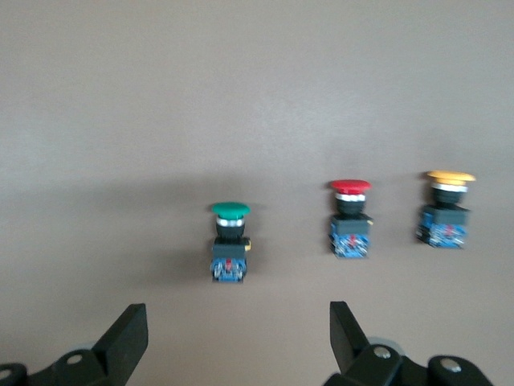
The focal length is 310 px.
In the wrist view, how should the gripper be shifted to sit in line with the red button at x=350, y=227?
A. right: 0.103 m, up: 0.010 m
B. left: 0.103 m, up: 0.010 m

A

To get my fingers lined up with the green button at x=230, y=252, which way and how far do I move sideways in m?

Left: 0.016 m.

Along the gripper's forward direction, how far do the fingertips have left to the green button at x=230, y=252?
A. 0.098 m
B. 0.147 m

B

Estimate how much forward motion is left before the fingertips come level with the red button at x=350, y=227.
A. 0.035 m
B. 0.146 m
C. 0.017 m
D. 0.071 m

B

